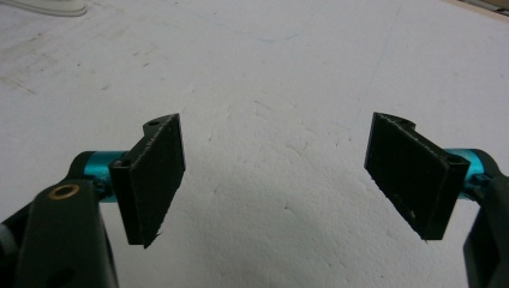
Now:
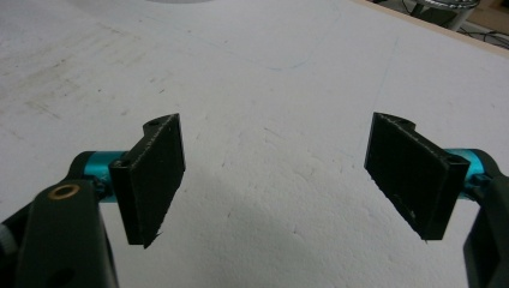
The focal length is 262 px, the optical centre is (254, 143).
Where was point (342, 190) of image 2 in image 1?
[338, 164]
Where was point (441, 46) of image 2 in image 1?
[446, 15]
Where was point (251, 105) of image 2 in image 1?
[241, 77]
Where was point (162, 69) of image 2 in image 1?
[147, 42]
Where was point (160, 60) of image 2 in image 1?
[144, 33]
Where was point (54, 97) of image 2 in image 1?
[30, 72]
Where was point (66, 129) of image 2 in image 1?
[42, 104]
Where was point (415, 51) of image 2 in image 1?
[419, 20]
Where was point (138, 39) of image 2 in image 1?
[122, 11]
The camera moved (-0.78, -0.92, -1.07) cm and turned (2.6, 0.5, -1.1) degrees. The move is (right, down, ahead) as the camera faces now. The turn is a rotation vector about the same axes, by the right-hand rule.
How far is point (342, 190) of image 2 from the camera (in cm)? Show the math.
In image 1: (338, 164)
Lens distortion: small
Without the rotation = (338, 164) rotated by (-2.6, -0.5, 1.1) degrees = (335, 178)
Parallax in y = 178 − 190 = -12 px
Pixels from centre = 178 − 143 = 35 px
Depth = (focal length × move down − pixels from centre × move ahead) / parallax = (262 × (-0.92) − 35 × (-1.07)) / (-12) = (-241.04 − (-37.45)) / (-12) = -203.59 / (-12) = 17.0 cm
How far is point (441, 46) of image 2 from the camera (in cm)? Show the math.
In image 1: (446, 15)
Lens distortion: small
Without the rotation = (446, 15) rotated by (-2.6, -0.5, 1.1) degrees = (441, 34)
Parallax in y = 34 − 46 = -12 px
Pixels from centre = 34 − 143 = -109 px
Depth = (focal length × move down − pixels from centre × move ahead) / parallax = (262 × (-0.92) − (-109) × (-1.07)) / (-12) = (-241.04 − 116.63) / (-12) = -357.67 / (-12) = 29.8 cm
